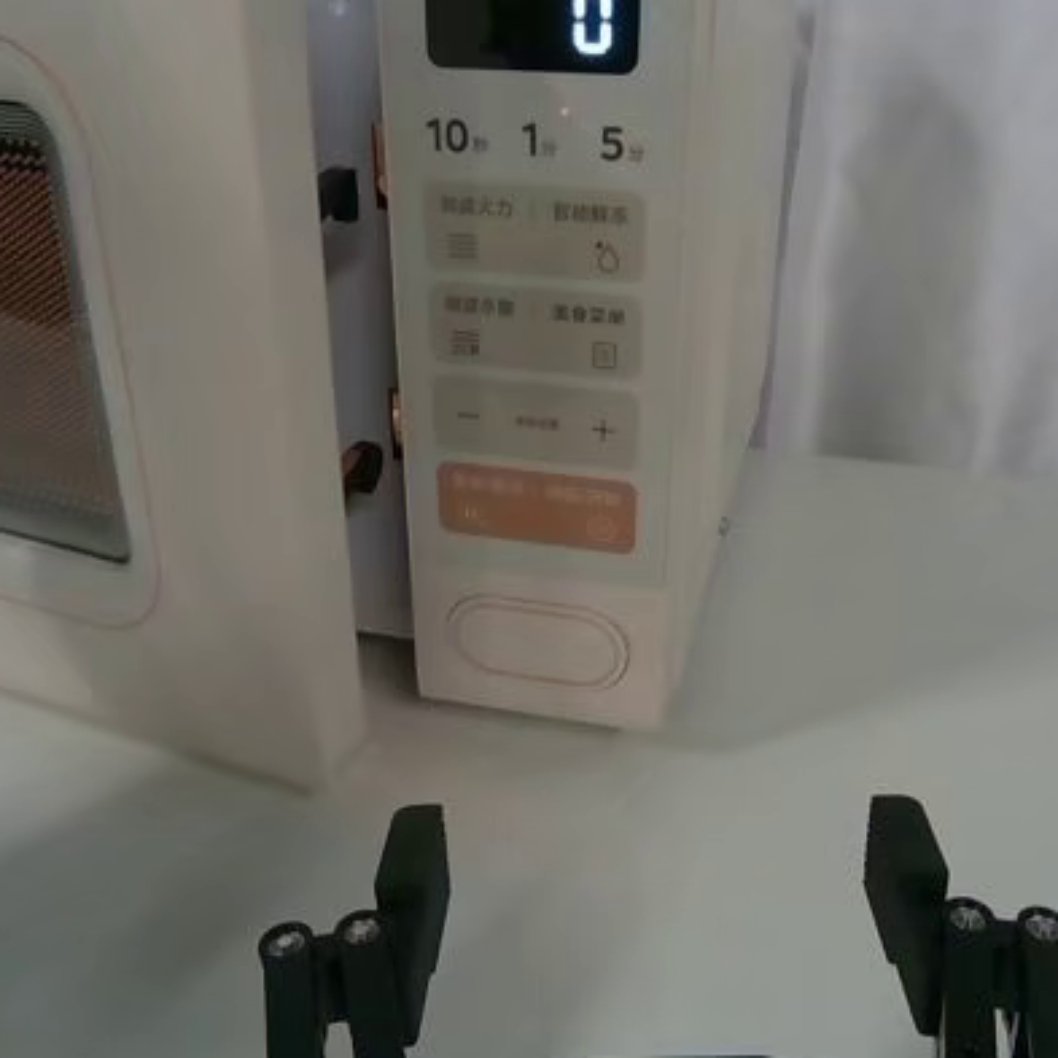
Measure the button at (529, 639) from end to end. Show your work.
Actual size ~ 5.6 cm
Opposite edges: (449, 629), (628, 653)
Apparent size = sqrt((628 - 449)**2 + (653 - 629)**2) = 181 px
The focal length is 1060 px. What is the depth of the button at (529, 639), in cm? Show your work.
Depth = focal length * actual size / apparent size = 1060 * 5.6 / 181 = 32.8 cm
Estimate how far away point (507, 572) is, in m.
0.316
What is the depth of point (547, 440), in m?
0.295
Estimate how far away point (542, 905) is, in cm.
28.7
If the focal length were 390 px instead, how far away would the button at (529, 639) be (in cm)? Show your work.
Depth = focal length * actual size / apparent size = 390 * 5.6 / 181 = 12.1 cm
